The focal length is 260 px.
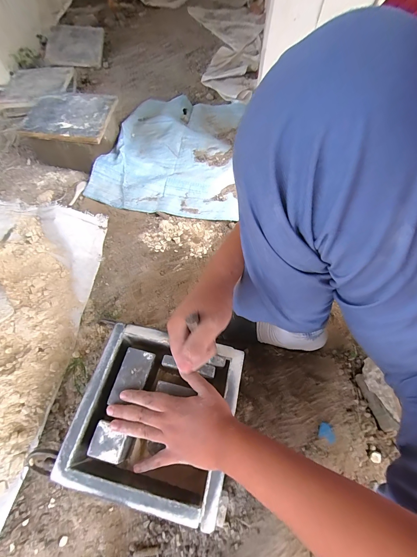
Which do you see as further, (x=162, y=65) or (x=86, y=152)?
(x=162, y=65)

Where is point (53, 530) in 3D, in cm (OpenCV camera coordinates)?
(-25.4, 41.3, 42.2)

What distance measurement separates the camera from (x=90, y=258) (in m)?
0.662

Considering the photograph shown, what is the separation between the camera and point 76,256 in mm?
649

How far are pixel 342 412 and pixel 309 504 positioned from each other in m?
0.321

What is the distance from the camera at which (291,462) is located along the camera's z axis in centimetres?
27.9

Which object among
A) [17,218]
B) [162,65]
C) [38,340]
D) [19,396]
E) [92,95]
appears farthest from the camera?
[162,65]

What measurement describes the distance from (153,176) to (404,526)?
881 millimetres

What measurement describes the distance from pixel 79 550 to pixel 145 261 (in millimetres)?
559

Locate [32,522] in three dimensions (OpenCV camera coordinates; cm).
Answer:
(-29.0, 40.1, 42.3)

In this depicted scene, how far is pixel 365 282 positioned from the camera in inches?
8.25

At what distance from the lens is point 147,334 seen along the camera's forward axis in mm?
466

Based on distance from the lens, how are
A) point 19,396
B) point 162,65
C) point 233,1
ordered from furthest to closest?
point 233,1
point 162,65
point 19,396

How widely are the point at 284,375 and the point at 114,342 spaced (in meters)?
0.349

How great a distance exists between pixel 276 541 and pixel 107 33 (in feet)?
6.473

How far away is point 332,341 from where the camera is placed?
0.596 m

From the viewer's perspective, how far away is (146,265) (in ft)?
2.244

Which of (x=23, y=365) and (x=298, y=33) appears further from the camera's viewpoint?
(x=298, y=33)

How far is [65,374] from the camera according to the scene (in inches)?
20.97

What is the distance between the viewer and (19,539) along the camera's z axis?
41.3cm

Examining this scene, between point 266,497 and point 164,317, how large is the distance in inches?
15.80

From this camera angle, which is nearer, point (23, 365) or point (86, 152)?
point (23, 365)

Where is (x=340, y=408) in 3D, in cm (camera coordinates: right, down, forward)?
(26.1, 25.8, 51.0)
